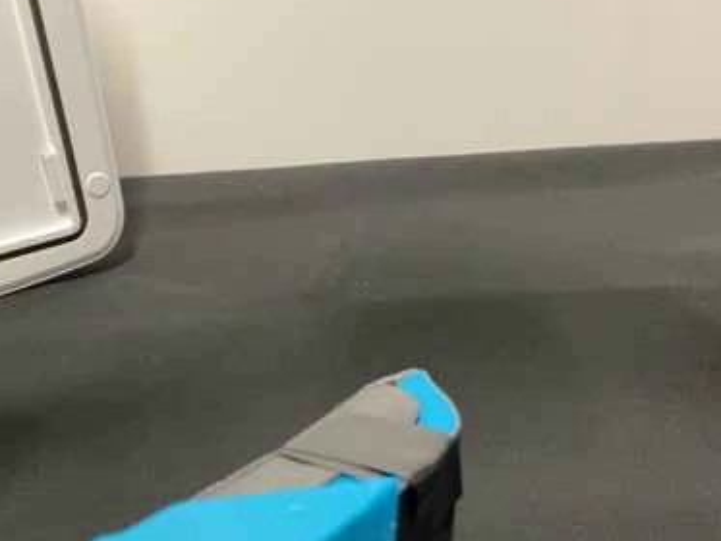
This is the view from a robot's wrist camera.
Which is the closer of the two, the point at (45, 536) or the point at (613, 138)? The point at (45, 536)
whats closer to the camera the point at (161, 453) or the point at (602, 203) The point at (161, 453)
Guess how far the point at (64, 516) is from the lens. 33 cm
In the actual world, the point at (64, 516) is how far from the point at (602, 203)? 42 cm
